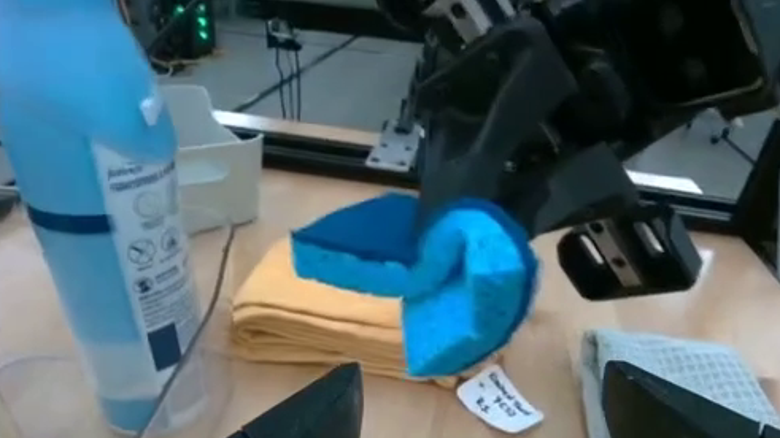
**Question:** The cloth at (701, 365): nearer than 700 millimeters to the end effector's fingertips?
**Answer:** yes

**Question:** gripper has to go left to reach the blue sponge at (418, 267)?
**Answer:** yes

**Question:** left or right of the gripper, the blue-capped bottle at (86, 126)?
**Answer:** left

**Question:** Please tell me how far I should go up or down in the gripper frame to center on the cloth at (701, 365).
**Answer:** down by 105 millimeters

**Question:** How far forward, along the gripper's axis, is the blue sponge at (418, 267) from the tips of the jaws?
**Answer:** ~40 millimeters

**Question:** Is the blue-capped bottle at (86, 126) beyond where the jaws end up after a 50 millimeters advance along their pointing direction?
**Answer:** yes

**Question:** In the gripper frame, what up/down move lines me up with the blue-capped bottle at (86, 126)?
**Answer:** up by 48 millimeters

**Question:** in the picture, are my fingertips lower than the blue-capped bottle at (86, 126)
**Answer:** yes

